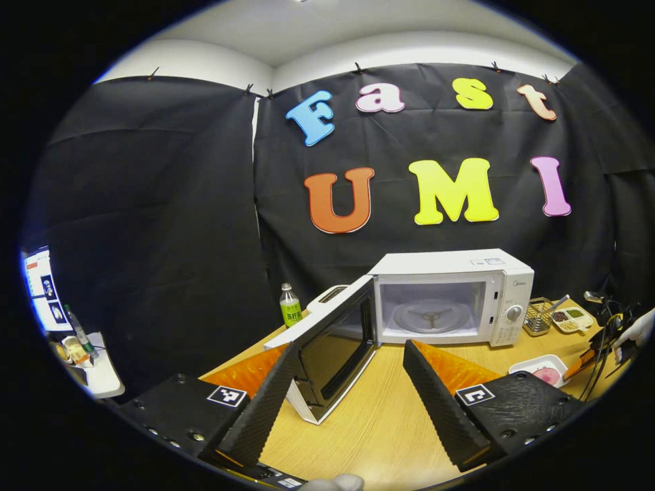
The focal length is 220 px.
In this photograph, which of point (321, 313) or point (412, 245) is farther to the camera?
point (412, 245)

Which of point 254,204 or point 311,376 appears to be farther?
point 254,204

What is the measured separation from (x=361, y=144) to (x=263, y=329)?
1.014 m

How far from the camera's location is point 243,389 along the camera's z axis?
0.077 meters

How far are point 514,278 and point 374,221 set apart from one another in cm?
56.6

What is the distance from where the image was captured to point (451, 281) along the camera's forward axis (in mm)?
396

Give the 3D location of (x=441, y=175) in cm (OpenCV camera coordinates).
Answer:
(42.3, -30.6, 70.3)

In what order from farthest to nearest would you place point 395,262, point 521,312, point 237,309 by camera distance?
point 237,309, point 395,262, point 521,312

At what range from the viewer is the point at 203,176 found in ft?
2.514

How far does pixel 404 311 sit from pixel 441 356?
0.532 m

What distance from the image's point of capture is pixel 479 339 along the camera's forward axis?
15.21 inches

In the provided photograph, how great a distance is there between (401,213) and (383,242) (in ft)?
0.470

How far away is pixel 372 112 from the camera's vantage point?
76.4 cm

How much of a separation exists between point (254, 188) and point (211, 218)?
0.250 m

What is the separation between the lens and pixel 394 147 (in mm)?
759

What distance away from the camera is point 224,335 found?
80.2 centimetres

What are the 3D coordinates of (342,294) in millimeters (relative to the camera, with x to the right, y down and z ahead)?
(27, 101, 387)

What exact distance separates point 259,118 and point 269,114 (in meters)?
0.058

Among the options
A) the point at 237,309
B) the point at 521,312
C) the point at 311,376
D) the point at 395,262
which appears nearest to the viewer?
the point at 311,376

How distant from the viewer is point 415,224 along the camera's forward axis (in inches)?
30.03

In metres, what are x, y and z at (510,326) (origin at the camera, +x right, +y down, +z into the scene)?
(0.407, 0.213, 0.330)

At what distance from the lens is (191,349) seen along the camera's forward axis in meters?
0.698

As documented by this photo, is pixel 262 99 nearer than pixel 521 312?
No
